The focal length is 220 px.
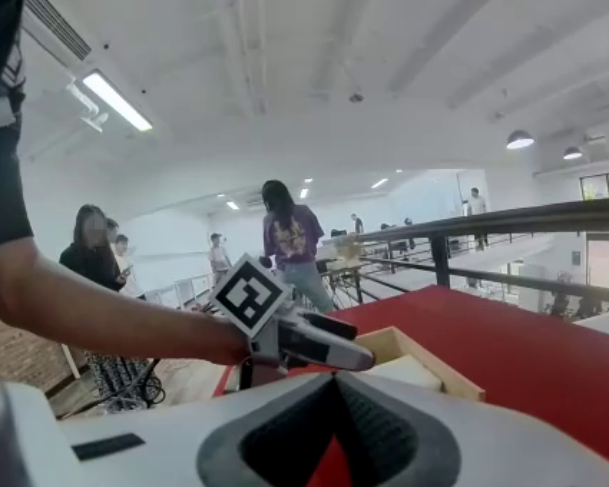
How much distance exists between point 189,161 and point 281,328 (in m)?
4.237

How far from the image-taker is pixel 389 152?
12.894ft

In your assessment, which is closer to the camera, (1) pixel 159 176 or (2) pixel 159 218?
(1) pixel 159 176

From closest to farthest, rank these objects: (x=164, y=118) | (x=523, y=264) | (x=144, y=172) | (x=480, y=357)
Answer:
(x=480, y=357), (x=164, y=118), (x=144, y=172), (x=523, y=264)

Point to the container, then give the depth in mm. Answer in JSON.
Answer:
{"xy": [452, 380], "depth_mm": 204}

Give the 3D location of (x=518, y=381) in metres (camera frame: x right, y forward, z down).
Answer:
(0.349, 0.210, 0.224)

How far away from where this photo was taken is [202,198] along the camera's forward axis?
3738 mm

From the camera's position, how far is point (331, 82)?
3.208 m

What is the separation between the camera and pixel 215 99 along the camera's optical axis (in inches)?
118.99

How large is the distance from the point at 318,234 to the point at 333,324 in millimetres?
1334

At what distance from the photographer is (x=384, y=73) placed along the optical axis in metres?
3.036

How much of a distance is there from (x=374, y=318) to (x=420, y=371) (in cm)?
42.3

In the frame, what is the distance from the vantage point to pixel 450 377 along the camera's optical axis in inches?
8.19

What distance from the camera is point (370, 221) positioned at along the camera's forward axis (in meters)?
5.379

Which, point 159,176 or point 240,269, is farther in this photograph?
point 159,176

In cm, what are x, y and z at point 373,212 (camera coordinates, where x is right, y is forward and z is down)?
(175.1, 537.6, -81.7)

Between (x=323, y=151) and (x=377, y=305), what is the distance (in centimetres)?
360.7

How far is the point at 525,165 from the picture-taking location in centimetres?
400.2
